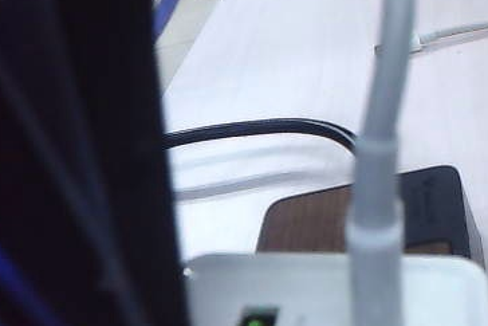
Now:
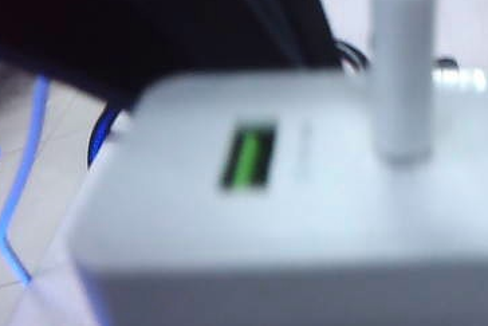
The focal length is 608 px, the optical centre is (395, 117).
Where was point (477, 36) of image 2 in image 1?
[473, 136]
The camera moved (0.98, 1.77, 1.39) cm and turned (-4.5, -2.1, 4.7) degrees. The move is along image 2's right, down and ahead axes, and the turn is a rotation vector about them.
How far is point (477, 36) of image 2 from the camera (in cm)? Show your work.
Same point in image 1: (473, 136)
Lens distortion: small
With the camera's turn undone = (473, 136) rotated by (4.5, 2.1, -4.7) degrees = (495, 81)
Shift in y = 81 − 36 = 45 px
Pixels from centre = 81 − 117 = -36 px
Depth = (focal length × move down − pixels from centre × move ahead) / shift = (608 × 1.77 − (-36) × 1.39) / 45 = (1076.16 − (-50.04)) / 45 = 1126.2 / 45 = 25.0 cm
